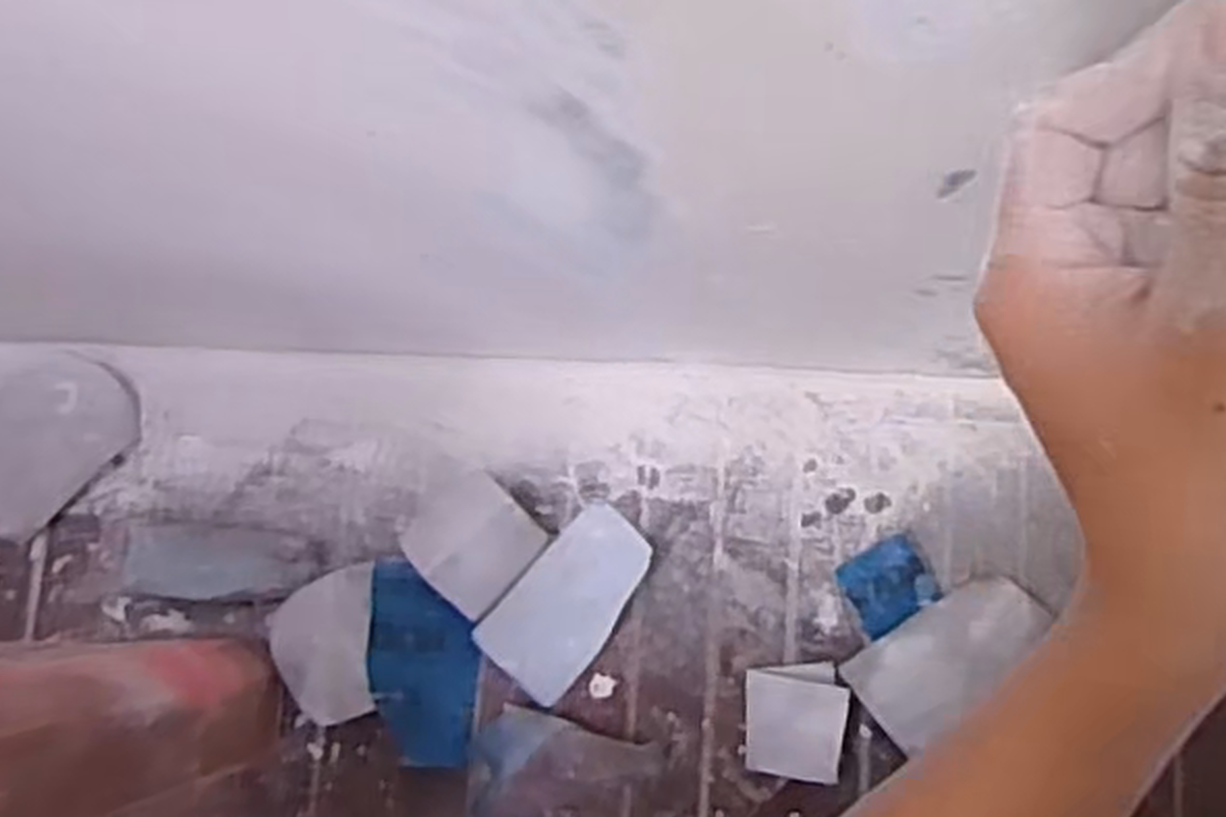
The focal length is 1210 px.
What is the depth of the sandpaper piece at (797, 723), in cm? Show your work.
Edges: (802, 663), (802, 781)
Real span ≈ 6.0 cm
Span in pixels = 781 - 663 = 118 px
Distance = focal length · real span / span in pixels = 1210 · 6.0 / 118 = 61.5 cm
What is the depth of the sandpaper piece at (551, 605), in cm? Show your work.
Edges: (637, 529), (506, 674)
Real span ≈ 10.3 cm
Span in pixels = √((637 - 506)² + (674 - 529)²) = 195 px
Distance = focal length · real span / span in pixels = 1210 · 10.3 / 195 = 63.9 cm
